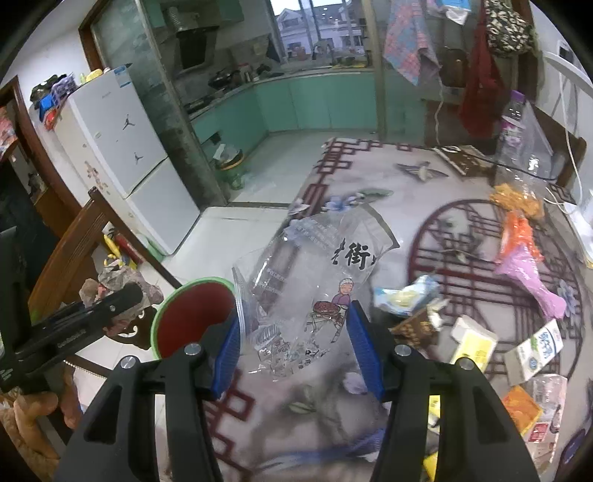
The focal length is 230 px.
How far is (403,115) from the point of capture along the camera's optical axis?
89.4 centimetres

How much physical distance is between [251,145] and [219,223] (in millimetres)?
1203

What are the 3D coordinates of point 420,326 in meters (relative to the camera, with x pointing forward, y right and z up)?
(0.224, 0.142, -0.088)

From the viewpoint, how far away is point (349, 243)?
0.421ft

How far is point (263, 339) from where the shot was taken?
4.84 inches

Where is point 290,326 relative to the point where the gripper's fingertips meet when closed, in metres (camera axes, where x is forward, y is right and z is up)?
(-0.005, -0.005, -0.007)

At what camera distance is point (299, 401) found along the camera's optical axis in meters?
0.23

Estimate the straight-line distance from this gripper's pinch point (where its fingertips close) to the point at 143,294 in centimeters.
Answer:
15.5

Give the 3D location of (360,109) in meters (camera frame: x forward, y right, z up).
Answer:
(2.067, 0.686, 1.521)

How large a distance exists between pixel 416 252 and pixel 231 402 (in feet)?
1.16

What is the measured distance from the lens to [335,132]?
7.772 feet

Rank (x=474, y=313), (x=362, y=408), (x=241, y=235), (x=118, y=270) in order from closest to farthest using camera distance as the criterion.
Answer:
(x=118, y=270) → (x=362, y=408) → (x=474, y=313) → (x=241, y=235)

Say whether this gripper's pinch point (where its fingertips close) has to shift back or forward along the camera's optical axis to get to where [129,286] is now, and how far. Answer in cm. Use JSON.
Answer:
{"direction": "forward", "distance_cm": 3.2}

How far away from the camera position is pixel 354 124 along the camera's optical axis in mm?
2237

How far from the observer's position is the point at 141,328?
0.50 meters

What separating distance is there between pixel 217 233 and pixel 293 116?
1.74m

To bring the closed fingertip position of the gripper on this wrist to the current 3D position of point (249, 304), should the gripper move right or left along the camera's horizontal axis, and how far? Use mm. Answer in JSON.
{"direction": "left", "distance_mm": 27}

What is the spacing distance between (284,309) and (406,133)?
1.22 metres

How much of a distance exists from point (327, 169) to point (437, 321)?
16.49 inches

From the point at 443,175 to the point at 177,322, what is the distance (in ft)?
2.44

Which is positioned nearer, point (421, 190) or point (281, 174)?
point (421, 190)

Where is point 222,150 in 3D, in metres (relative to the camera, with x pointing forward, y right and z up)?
(1.737, -0.635, 0.843)

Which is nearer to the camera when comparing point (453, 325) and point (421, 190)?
point (453, 325)

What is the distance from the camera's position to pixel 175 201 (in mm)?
1554

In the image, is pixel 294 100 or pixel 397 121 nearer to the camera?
pixel 397 121

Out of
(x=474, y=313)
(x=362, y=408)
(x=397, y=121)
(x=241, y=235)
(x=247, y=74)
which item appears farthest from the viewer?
(x=247, y=74)

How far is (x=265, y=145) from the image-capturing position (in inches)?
98.44
